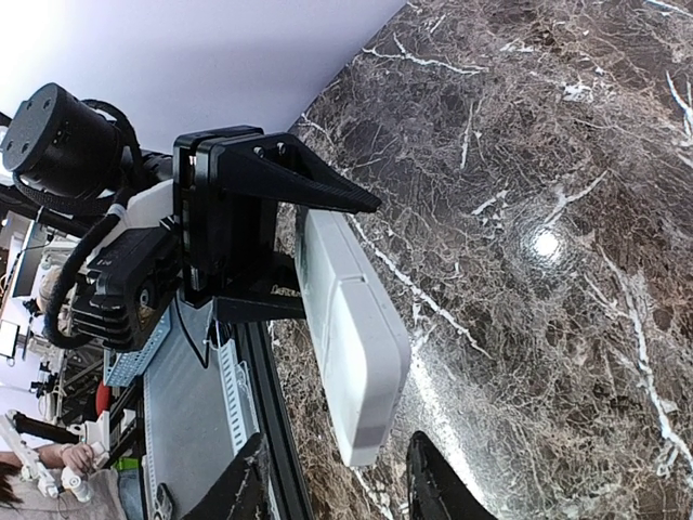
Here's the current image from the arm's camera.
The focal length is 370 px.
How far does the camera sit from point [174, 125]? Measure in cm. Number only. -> 61.5
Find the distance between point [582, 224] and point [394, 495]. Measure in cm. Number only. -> 27.6
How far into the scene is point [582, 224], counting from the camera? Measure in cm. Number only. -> 24.6
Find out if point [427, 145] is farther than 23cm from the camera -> Yes.
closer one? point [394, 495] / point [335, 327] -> point [335, 327]
